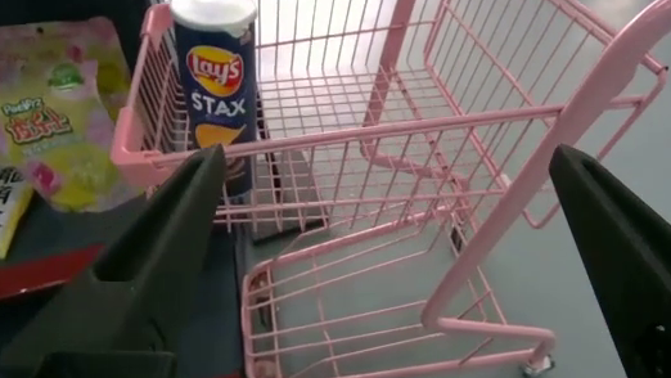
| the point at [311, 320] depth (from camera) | 94.0 cm |
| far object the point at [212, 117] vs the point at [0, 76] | The point at [0, 76] |
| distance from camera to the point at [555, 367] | 89.6 cm |
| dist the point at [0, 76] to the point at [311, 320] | 69.8 cm |
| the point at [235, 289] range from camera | 94.5 cm |
